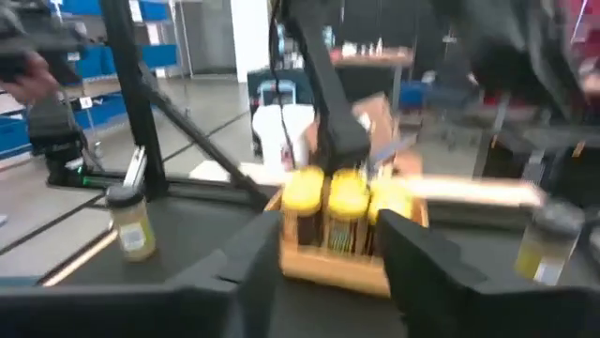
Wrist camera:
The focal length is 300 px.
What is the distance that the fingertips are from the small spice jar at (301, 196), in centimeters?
26.3cm.
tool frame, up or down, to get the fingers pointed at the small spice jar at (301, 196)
Down.
